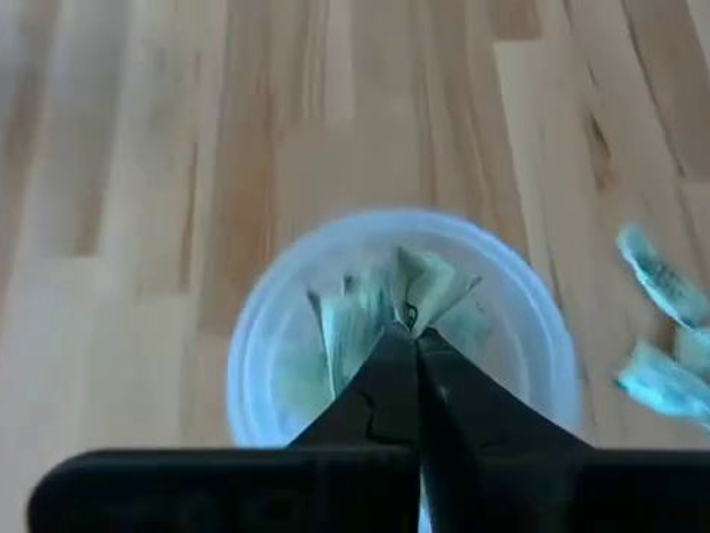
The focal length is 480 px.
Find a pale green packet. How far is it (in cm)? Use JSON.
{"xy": [654, 379], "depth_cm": 22.6}
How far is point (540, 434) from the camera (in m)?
0.06
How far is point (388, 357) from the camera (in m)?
0.09
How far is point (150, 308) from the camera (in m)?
0.24
